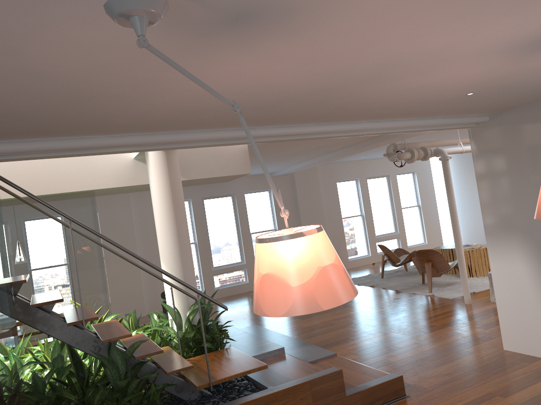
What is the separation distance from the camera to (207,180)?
6141mm

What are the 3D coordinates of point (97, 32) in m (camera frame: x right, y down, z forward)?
(-0.55, -0.54, 1.49)

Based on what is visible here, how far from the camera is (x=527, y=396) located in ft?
12.0

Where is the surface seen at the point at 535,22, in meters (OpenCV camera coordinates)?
(1.15, -0.78, 2.03)

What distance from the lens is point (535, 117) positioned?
4.14m

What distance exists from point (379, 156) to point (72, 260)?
888 cm

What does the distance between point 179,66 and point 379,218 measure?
12.2 metres

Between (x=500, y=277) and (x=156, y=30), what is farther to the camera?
(x=500, y=277)

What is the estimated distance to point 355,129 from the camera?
385 centimetres

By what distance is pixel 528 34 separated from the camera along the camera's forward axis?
2.18 metres

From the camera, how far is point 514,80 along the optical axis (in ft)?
10.4

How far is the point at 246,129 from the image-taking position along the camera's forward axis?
1447mm

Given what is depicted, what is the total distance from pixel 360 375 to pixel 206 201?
7134 millimetres

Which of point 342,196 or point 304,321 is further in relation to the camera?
point 342,196

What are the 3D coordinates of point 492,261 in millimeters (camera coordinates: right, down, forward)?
(2232, 599, 4718)

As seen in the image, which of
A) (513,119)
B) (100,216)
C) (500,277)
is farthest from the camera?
(100,216)

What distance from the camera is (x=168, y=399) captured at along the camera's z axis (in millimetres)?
3727

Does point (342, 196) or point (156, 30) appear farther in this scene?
point (342, 196)

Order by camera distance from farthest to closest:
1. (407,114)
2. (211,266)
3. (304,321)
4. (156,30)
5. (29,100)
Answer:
(211,266) → (304,321) → (407,114) → (29,100) → (156,30)

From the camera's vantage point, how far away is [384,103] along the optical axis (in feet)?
10.7

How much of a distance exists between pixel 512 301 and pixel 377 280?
5.26 metres

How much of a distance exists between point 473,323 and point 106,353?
4.40m

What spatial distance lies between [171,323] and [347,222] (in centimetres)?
835
